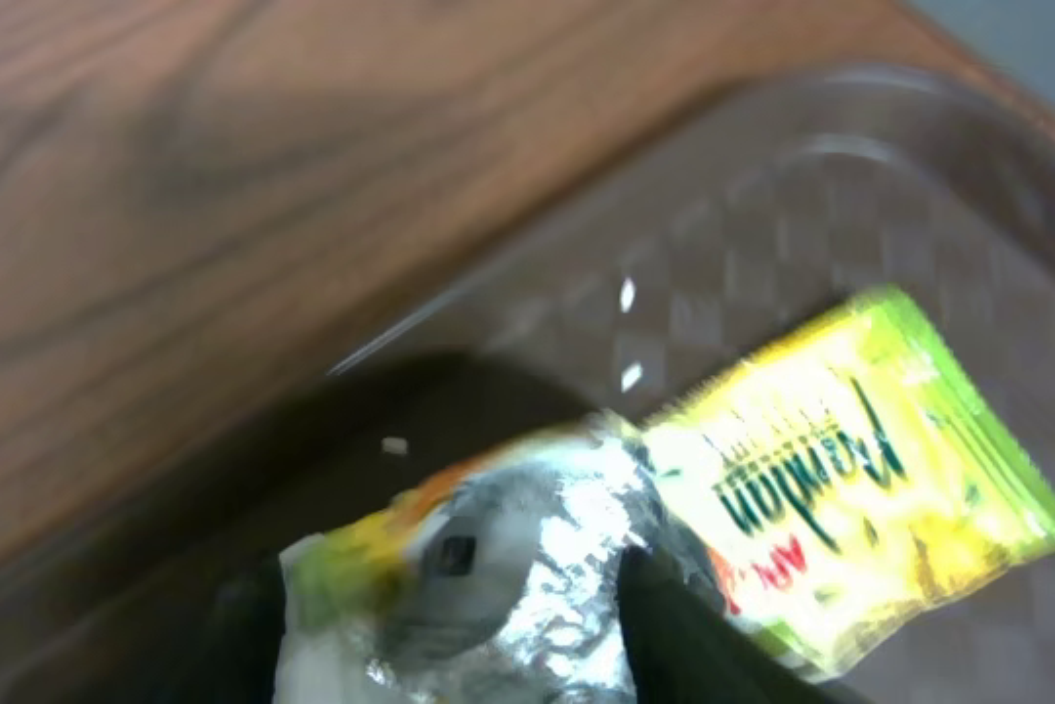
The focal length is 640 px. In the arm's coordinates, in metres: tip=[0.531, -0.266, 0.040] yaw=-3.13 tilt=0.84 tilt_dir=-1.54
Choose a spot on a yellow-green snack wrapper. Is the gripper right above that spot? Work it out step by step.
Yellow-green snack wrapper: pixel (860, 491)
Spot straight below the gripper: (447, 577)
Error right in the picture ≈ 0.080 m
Error up in the picture ≈ 0.017 m
Picture right, in the arm's axes = (cos(yaw), sin(yaw)) = (cos(-3.13), sin(-3.13)) = (-1.000, -0.012)
Picture up, in the arm's axes = (-sin(yaw), cos(yaw)) = (0.012, -1.000)
Move = error right · picture right + error up · picture up = 0.080 · (-1.000, -0.012) + 0.017 · (0.012, -1.000) = (-0.080, -0.018) m
New position = tip + move = (0.531, -0.266) + (-0.080, -0.018) = (0.451, -0.284) m
Length of the move = √((-0.080)² + (-0.018)²) = 0.082 m
Lined up (within 0.02 m)? 0.082 ≥ 0.02, so no
